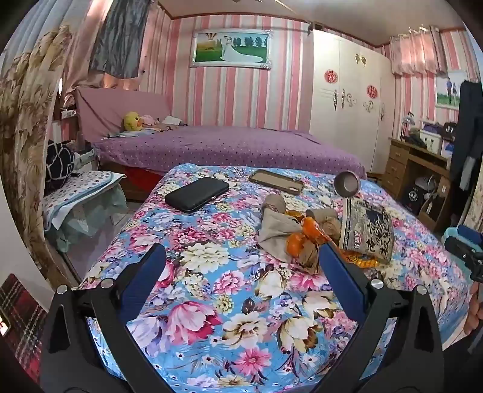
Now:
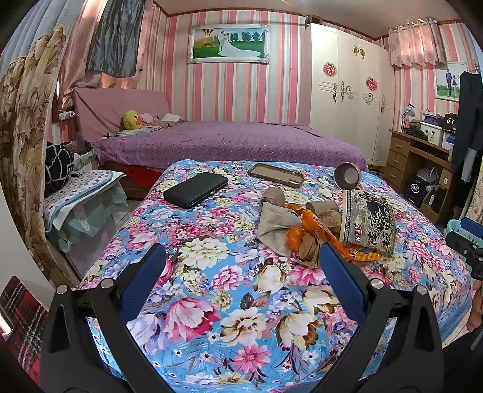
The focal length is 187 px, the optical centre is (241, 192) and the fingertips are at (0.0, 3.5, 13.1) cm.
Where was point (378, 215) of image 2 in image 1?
[377, 223]
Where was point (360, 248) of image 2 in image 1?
[359, 255]
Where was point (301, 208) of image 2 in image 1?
[301, 215]
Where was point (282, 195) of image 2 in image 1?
[282, 202]
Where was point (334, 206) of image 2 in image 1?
[334, 213]
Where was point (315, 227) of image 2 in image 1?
[315, 234]
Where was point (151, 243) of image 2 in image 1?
[151, 245]
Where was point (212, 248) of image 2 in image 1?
[213, 253]
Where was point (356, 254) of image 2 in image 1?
[355, 260]
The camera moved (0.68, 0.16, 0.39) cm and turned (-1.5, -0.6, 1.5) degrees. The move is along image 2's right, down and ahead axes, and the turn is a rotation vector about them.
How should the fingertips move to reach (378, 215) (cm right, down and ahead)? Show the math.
Match in image 1: (377, 223)
Lens distortion: too large to triangulate
Depth ≈ 23.4 cm
Right of the camera ≈ 21.6 cm
Down from the camera ≈ 3.5 cm
From the fingertips = (right, down, depth) - fingertips = (21.6, 3.5, 23.4) - (0.0, 3.5, 13.1) = (21.6, 0.0, 10.3) cm
If I closed now, would that point be between the fingertips? no
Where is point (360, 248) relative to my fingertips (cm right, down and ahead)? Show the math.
Match in image 1: (359, 255)
Lens distortion: too large to triangulate
Depth ≈ 22.1 cm
Right of the camera ≈ 17.3 cm
Down from the camera ≈ 8.1 cm
From the fingertips = (right, down, depth) - fingertips = (17.3, 8.1, 22.1) - (0.0, 3.5, 13.1) = (17.3, 4.6, 9.0) cm
If I closed now, would that point be between the fingertips? no
